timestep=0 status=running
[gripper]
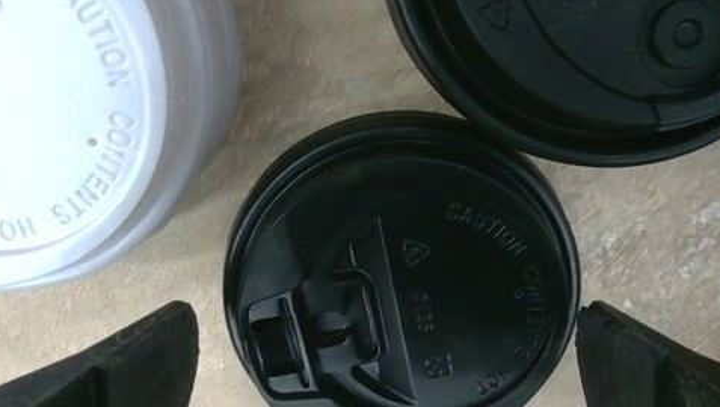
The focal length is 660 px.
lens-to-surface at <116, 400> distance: 10.5 cm
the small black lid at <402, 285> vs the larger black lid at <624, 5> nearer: the larger black lid
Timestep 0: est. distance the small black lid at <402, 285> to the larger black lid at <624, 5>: 7.5 cm
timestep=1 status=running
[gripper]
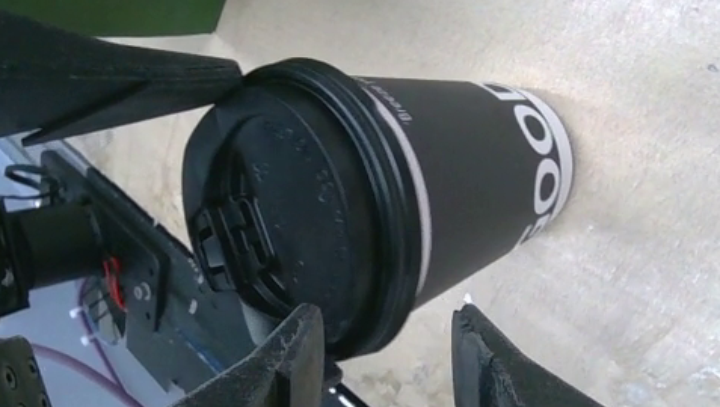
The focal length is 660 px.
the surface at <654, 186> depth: 22.7 cm
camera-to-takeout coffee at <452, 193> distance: 18.0 cm
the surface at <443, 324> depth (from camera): 31.0 cm
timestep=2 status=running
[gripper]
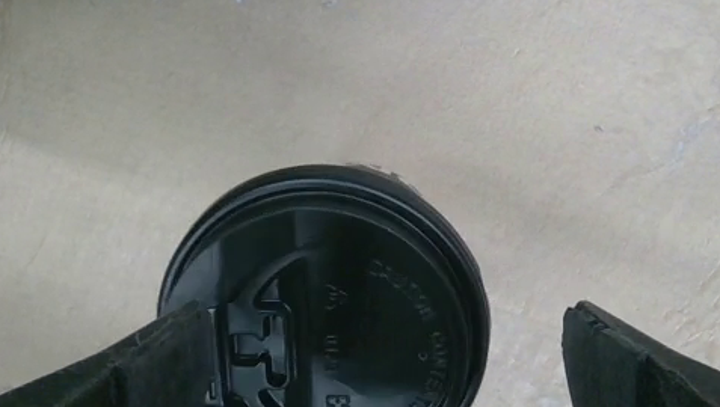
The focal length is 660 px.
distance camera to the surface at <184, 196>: 28.8 cm
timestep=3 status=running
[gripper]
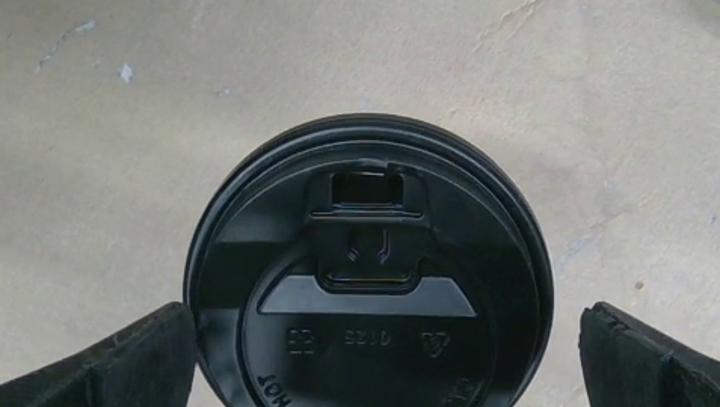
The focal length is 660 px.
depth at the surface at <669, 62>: 24.6 cm
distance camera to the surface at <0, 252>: 27.5 cm
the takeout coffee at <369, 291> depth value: 14.6 cm
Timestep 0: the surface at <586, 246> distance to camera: 16.5 cm
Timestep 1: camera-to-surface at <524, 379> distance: 9.5 cm
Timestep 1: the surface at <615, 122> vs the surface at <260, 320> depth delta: 3.9 cm
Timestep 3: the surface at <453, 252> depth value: 14.2 cm
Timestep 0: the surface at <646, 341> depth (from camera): 11.1 cm
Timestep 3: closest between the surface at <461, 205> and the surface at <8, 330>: the surface at <461, 205>
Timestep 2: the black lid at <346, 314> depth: 16.0 cm
